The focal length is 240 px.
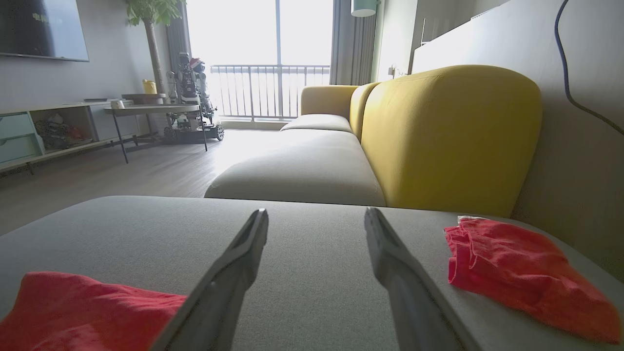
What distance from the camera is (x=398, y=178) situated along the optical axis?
677mm

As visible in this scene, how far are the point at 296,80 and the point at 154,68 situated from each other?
1.851 meters

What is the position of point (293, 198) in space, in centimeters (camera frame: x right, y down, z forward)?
(-5.5, 7.1, 71.7)

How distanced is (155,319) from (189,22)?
14.056 ft

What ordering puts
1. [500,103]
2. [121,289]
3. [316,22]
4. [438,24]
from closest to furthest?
[121,289] → [500,103] → [438,24] → [316,22]

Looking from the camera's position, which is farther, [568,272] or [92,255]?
[92,255]

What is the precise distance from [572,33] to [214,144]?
2.747 meters

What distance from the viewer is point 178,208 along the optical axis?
495 millimetres

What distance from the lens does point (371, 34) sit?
315.3 cm

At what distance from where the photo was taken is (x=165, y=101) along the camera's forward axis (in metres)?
2.778

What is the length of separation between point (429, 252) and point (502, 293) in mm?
103

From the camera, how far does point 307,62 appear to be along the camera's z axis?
11.421ft

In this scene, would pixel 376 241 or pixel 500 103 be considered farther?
pixel 500 103

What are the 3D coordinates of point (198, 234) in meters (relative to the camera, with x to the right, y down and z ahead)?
(-0.187, 0.099, 0.397)

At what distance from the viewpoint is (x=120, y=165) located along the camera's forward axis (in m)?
2.014

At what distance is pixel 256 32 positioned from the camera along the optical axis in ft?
11.184

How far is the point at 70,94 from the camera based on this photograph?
7.601ft

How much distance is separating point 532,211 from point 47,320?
859 mm

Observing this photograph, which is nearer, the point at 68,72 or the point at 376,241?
the point at 376,241

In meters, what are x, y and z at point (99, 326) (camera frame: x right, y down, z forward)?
(-0.191, 0.136, 0.208)

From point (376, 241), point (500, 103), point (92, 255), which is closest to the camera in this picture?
point (376, 241)

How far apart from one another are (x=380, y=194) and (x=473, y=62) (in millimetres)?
650

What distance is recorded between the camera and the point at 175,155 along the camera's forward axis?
229.4 cm
